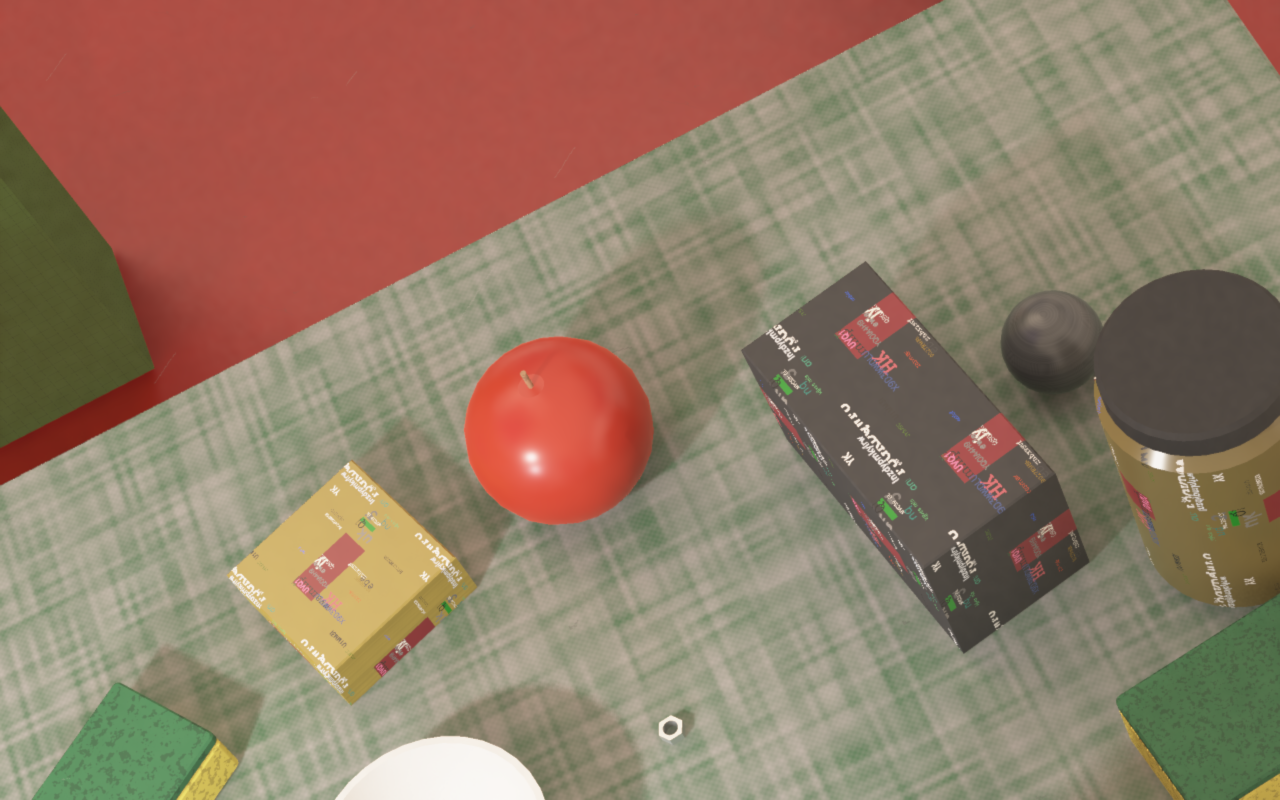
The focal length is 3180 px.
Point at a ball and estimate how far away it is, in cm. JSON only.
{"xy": [1051, 341], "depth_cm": 128.6}
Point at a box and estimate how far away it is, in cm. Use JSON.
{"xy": [352, 581], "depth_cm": 134.1}
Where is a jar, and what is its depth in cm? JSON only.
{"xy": [1198, 429], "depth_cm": 113.8}
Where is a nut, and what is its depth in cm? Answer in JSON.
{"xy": [667, 725], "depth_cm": 129.0}
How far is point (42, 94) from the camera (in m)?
2.651
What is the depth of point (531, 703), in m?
1.318
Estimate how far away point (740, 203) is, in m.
1.419
